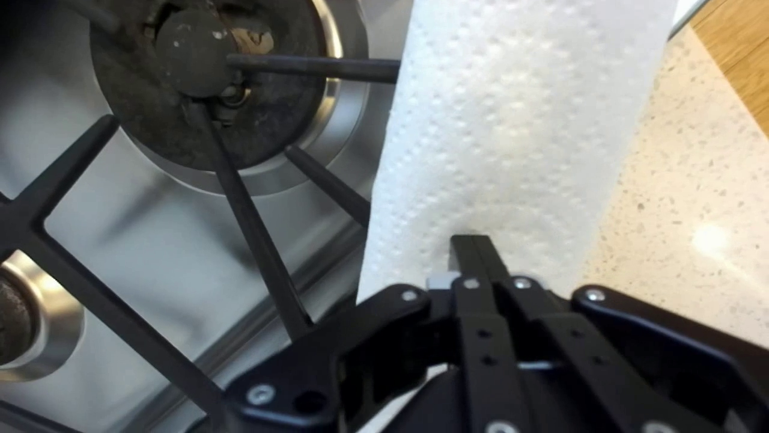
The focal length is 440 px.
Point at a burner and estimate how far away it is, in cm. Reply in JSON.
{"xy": [185, 33], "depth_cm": 20.5}
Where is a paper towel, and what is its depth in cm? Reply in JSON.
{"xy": [527, 71], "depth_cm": 14.6}
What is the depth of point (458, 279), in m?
0.13
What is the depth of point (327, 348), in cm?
9.8
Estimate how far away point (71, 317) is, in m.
0.29
